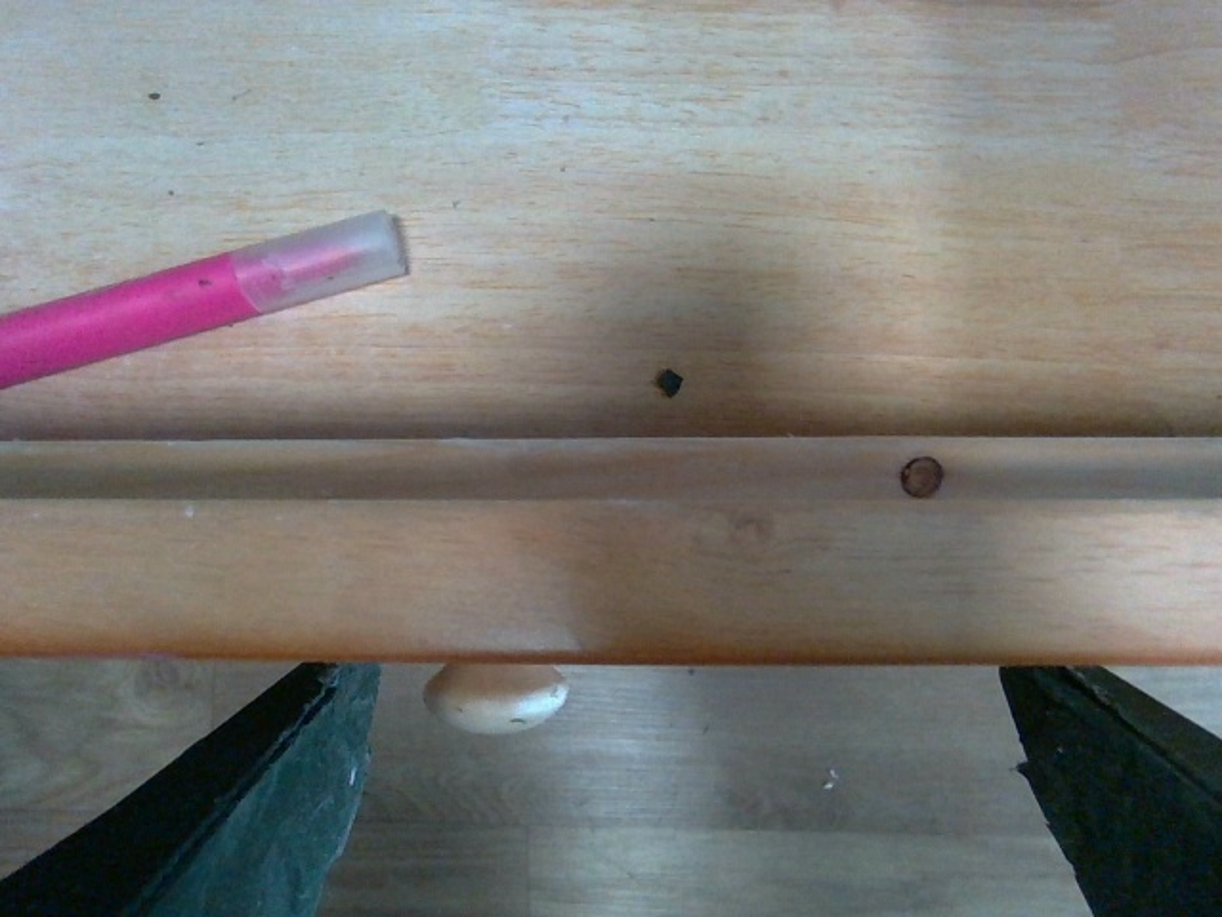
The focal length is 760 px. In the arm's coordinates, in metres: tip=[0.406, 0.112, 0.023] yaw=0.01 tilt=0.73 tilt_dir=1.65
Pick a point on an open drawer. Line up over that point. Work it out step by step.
Open drawer: pixel (611, 554)
Where the gripper would land: (671, 638)
Error right in the picture ≈ -0.006 m
Error up in the picture ≈ 0.007 m
Picture right, in the arm's axes = (cos(yaw), sin(yaw)) = (cos(0.01), sin(0.01)) = (1.000, 0.010)
Picture up, in the arm's axes = (-sin(yaw), cos(yaw)) = (-0.010, 1.000)
Move = error right * picture right + error up * picture up = -0.006 * (1.000, 0.010) + 0.007 * (-0.010, 1.000) = (-0.006, 0.007) m
New position = tip + move = (0.406, 0.112) + (-0.006, 0.007) = (0.400, 0.119) m
Length of the move = sqrt((-0.006)^2 + 0.007^2) = 0.009 m
Already lined up (within 0.02 m)? 0.009 < 0.02, so yes
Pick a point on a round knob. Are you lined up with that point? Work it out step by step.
Round knob: pixel (499, 696)
Where the gripper would land: (671, 638)
Error right in the picture ≈ -0.027 m
Error up in the picture ≈ -0.011 m
Picture right, in the arm's axes = (cos(yaw), sin(yaw)) = (cos(0.01), sin(0.01)) = (1.000, 0.010)
Picture up, in the arm's axes = (-sin(yaw), cos(yaw)) = (-0.010, 1.000)
Move = error right * picture right + error up * picture up = -0.027 * (1.000, 0.010) + (-0.011) * (-0.010, 1.000) = (-0.027, -0.011) m
New position = tip + move = (0.406, 0.112) + (-0.027, -0.011) = (0.379, 0.101) m
Length of the move = sqrt((-0.027)^2 + (-0.011)^2) = 0.029 m
Lined up (within 0.02 m)? 0.029 >= 0.02, so no
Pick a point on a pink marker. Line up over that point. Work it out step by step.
Pink marker: pixel (193, 300)
Where the gripper would land: (671, 638)
Error right in the picture ≈ -0.100 m
Error up in the picture ≈ 0.067 m
Picture right, in the arm's axes = (cos(yaw), sin(yaw)) = (cos(0.01), sin(0.01)) = (1.000, 0.010)
Picture up, in the arm's axes = (-sin(yaw), cos(yaw)) = (-0.010, 1.000)
Move = error right * picture right + error up * picture up = -0.100 * (1.000, 0.010) + 0.067 * (-0.010, 1.000) = (-0.101, 0.066) m
New position = tip + move = (0.406, 0.112) + (-0.101, 0.066) = (0.305, 0.178) m
Length of the move = sqrt((-0.101)^2 + 0.066^2) = 0.121 m
Already lined up (within 0.02 m)? 0.121 >= 0.02, so no
